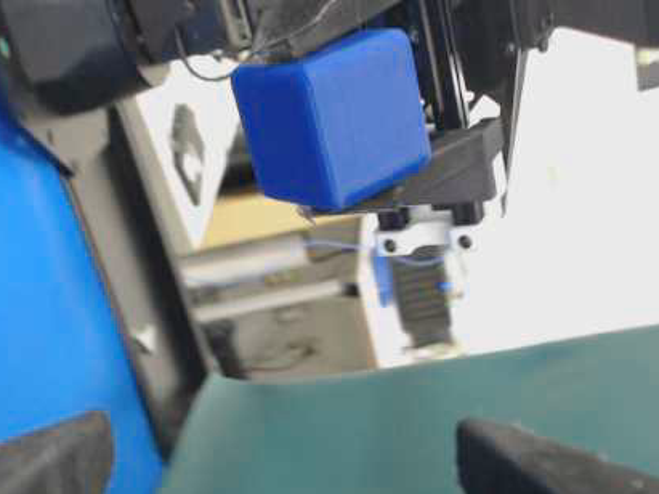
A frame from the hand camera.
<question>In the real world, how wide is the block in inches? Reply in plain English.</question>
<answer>The block measures 2.0in across.</answer>
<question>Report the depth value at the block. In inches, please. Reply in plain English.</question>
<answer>The camera is separated from the block by 11.1in.</answer>
